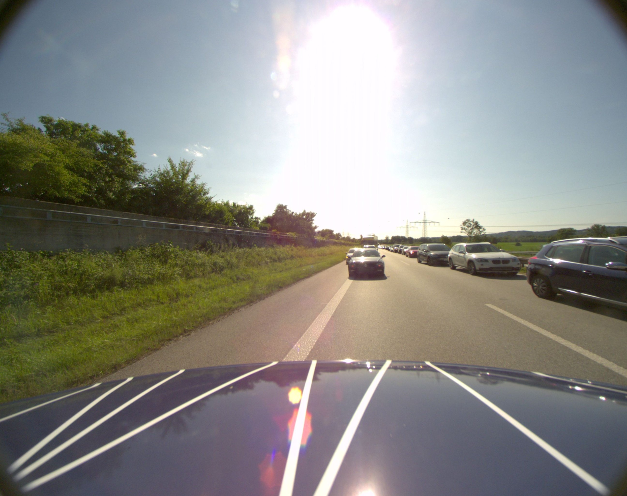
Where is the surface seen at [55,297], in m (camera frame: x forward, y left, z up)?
(5.21, 6.14, -1.11)

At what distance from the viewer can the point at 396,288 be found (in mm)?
8573

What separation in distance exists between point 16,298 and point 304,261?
17.4m

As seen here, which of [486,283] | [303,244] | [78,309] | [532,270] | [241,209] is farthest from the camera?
[303,244]

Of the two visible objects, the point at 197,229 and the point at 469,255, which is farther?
the point at 469,255

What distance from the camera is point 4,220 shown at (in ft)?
17.5

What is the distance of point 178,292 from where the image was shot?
7.53 metres

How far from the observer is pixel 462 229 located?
200 feet

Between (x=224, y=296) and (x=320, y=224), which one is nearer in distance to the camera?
(x=224, y=296)

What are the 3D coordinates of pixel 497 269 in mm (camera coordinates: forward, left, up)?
(9581, -7948, -836)

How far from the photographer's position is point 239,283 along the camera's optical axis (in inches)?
408

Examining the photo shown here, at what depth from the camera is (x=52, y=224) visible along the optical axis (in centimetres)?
615

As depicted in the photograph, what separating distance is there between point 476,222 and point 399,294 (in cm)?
6616

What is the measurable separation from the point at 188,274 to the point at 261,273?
14.6 feet

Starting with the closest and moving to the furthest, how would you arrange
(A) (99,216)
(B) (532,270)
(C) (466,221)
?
(B) (532,270) → (A) (99,216) → (C) (466,221)

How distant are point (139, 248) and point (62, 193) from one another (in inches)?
104

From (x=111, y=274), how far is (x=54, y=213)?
223 centimetres

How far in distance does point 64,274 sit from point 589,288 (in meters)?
12.1

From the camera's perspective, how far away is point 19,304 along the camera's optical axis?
4649 millimetres

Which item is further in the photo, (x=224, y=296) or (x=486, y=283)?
(x=486, y=283)

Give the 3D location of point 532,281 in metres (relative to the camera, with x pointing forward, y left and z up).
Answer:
(6.16, -6.08, -0.86)

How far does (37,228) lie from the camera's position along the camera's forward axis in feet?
19.3

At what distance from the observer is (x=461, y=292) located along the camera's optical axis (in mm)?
7471
